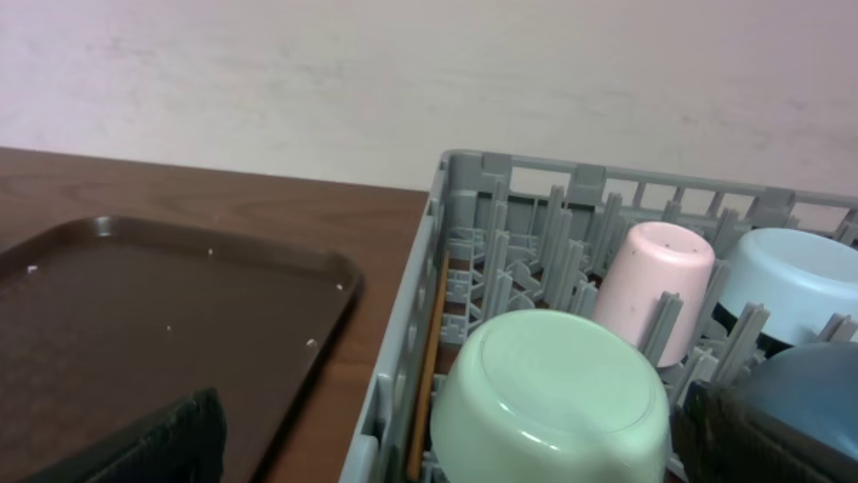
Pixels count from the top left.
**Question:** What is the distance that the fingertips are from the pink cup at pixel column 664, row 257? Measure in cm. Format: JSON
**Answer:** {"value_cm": 25.0}

